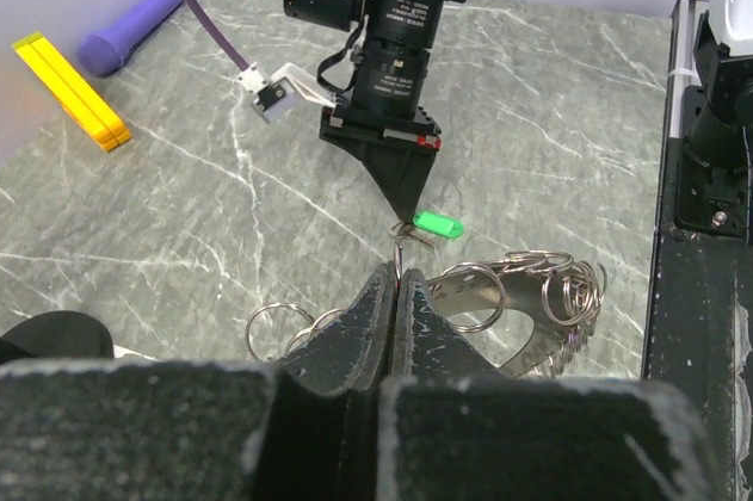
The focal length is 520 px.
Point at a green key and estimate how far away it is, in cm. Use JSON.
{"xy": [440, 226], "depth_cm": 48.9}
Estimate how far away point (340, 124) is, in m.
0.417
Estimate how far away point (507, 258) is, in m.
0.464
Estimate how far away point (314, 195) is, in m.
0.527
